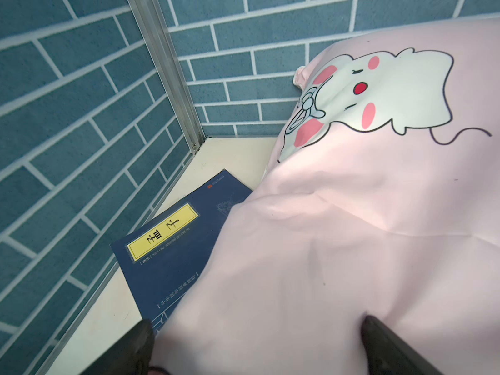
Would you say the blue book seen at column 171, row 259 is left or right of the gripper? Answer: left
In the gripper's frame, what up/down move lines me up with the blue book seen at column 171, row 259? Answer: 0.094 m down
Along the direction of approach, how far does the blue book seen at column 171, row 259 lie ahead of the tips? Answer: around 0.131 m
